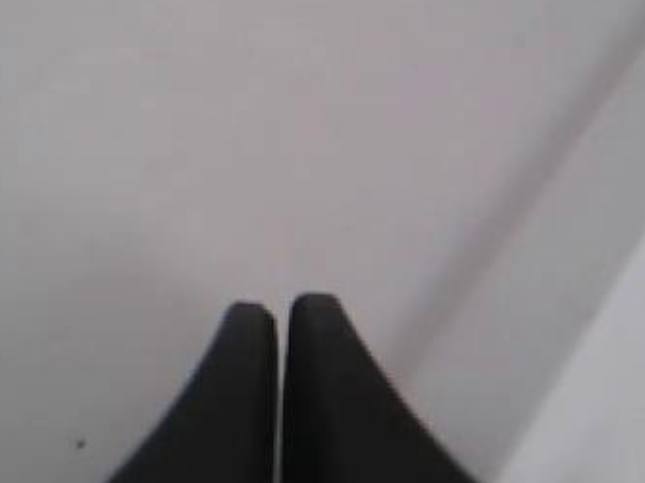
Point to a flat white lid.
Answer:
(160, 79)

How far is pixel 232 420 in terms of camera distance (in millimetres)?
89

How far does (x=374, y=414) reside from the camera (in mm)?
92

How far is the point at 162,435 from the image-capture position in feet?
0.286

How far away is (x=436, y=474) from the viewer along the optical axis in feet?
0.270

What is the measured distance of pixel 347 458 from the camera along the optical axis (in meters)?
0.084

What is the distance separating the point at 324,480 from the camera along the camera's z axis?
8.4 centimetres

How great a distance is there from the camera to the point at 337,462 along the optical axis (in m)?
0.084
